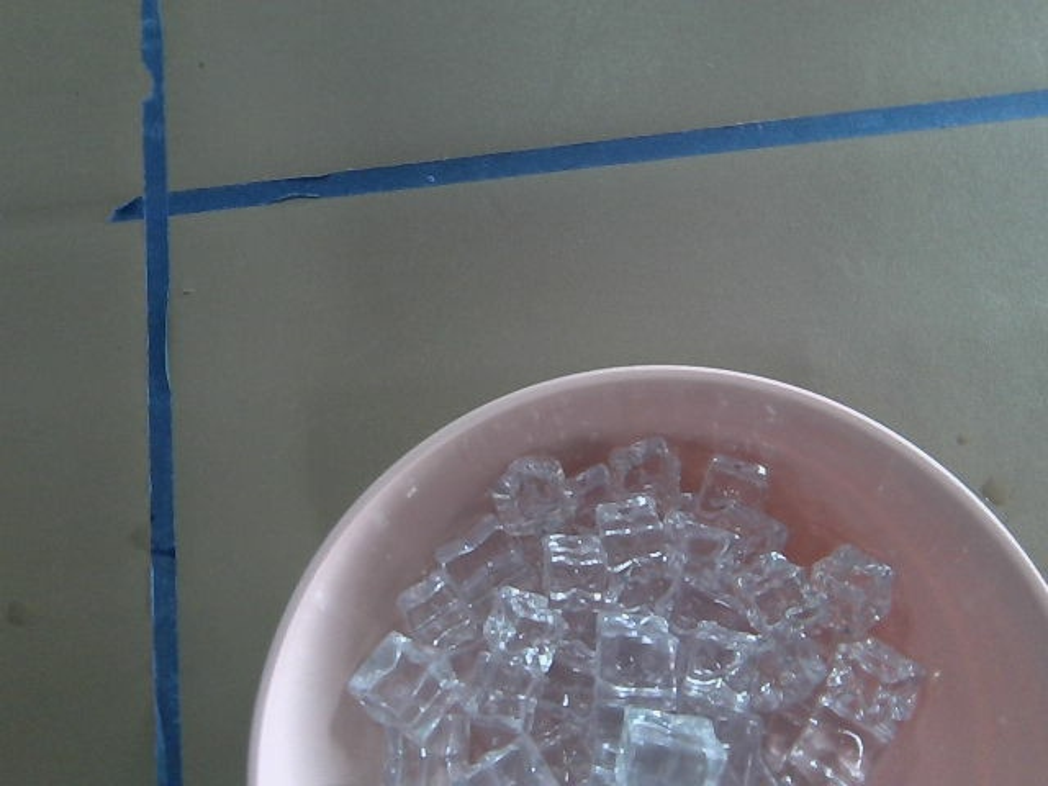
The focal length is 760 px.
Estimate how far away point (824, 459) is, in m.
0.206
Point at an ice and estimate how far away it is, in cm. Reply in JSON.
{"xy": [672, 749], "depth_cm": 20.1}
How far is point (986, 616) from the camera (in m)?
0.194
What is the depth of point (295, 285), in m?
0.303
